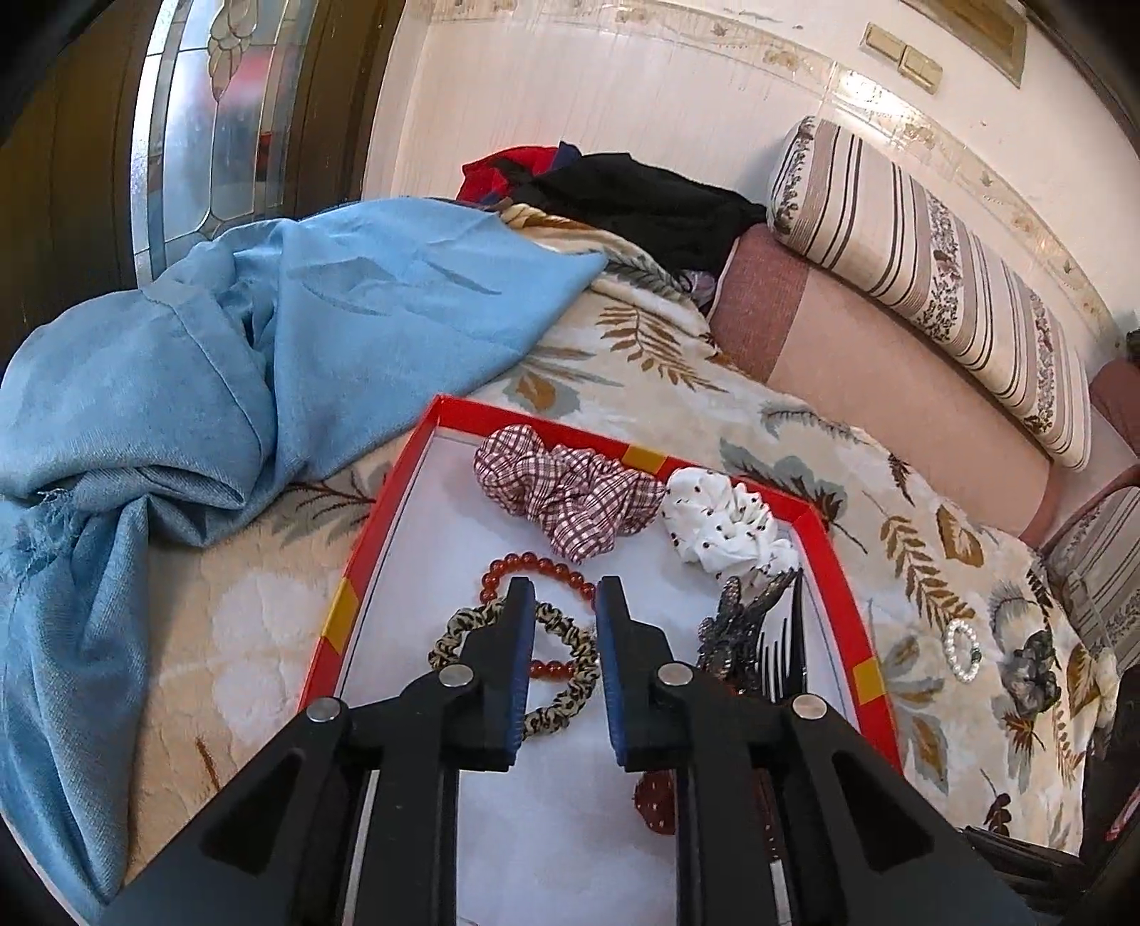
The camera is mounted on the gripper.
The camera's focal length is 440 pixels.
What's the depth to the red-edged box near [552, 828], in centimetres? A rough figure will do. It's 12 centimetres away.
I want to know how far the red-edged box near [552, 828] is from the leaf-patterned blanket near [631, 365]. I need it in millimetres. Estimated: 373 millimetres.
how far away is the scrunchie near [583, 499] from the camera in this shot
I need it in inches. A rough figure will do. It's 8 inches away.
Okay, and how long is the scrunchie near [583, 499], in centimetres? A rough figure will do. Maybe 9 centimetres.
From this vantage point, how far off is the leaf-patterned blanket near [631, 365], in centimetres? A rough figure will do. The leaf-patterned blanket near [631, 365] sits about 40 centimetres away.
